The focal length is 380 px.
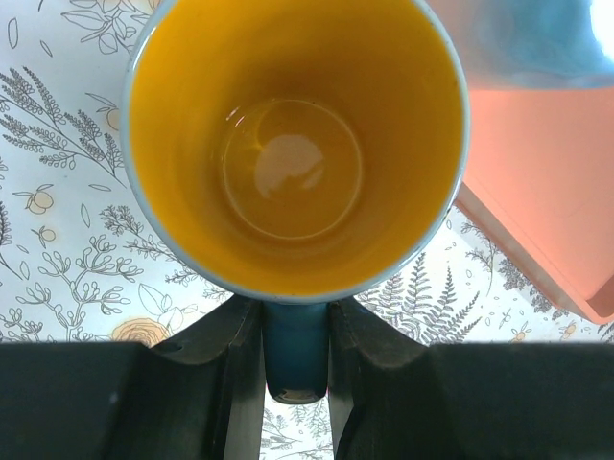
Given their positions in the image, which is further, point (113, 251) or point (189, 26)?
point (113, 251)

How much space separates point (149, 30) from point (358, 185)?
0.086 metres

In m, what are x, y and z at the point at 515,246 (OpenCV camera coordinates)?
(0.154, 0.009, 0.266)

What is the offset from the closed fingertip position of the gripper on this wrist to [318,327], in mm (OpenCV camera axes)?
(7, 10, -36)

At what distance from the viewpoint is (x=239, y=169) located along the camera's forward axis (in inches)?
5.58

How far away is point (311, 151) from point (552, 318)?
32.8cm

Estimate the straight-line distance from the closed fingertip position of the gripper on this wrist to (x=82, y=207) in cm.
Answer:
13.7

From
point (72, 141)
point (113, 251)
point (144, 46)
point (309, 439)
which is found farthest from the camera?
point (309, 439)

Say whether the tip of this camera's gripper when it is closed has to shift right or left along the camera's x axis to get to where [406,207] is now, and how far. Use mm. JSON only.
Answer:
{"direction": "right", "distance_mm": 32}

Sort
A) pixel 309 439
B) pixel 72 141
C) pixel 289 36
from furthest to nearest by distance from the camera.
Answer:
pixel 309 439 → pixel 72 141 → pixel 289 36

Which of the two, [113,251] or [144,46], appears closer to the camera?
[144,46]

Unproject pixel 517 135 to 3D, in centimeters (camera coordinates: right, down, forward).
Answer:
(14.4, -6.5, 24.6)

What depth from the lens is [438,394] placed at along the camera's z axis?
0.116 ft

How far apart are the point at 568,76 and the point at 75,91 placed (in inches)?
8.89

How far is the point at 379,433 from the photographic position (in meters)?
0.058

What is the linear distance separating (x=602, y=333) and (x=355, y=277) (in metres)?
0.419

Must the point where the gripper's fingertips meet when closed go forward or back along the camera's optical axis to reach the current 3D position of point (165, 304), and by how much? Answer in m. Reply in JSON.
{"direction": "forward", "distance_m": 0.093}

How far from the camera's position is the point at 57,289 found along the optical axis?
0.221 meters

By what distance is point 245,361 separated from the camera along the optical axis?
0.084 meters

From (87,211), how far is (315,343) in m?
0.163

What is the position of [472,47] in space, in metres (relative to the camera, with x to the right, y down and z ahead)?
(0.081, -0.087, 0.174)

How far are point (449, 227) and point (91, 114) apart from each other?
24.2 centimetres

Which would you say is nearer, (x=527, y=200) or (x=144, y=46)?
(x=144, y=46)

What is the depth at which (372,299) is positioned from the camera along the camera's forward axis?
285 mm

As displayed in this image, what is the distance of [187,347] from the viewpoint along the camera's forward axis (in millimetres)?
73

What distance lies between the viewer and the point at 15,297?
21.7 cm

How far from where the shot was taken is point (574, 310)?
31.0 cm
